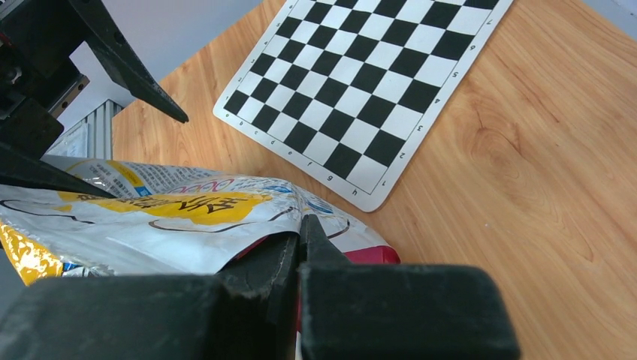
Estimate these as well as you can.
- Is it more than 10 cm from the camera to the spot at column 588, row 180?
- Yes
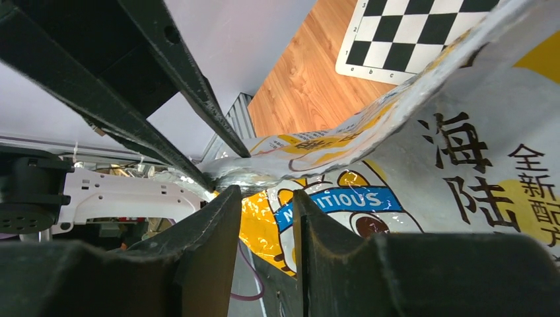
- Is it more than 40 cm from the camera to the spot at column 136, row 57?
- No
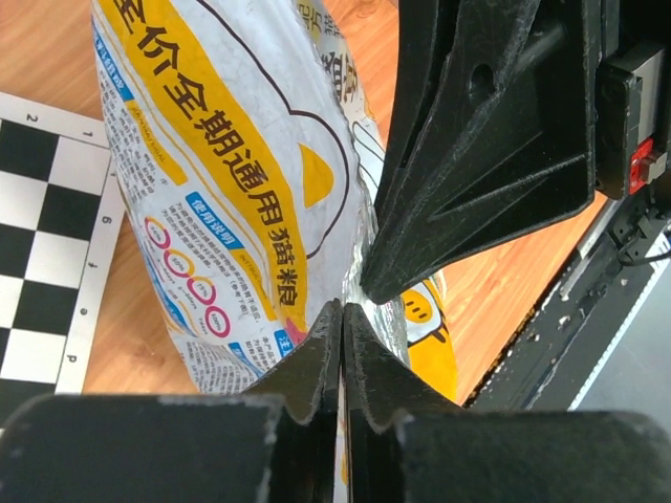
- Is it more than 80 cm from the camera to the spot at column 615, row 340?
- No
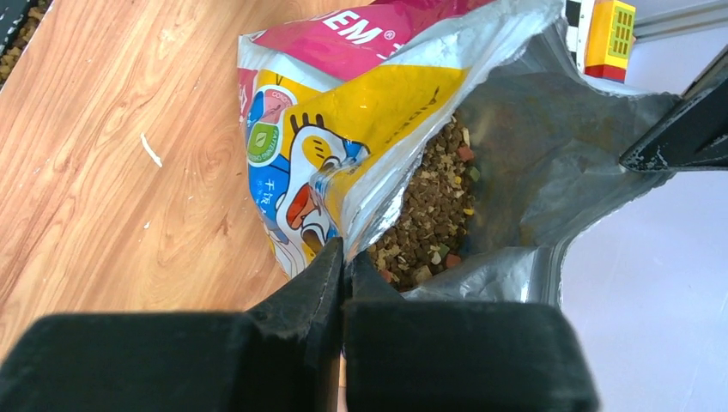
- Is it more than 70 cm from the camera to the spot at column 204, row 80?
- No
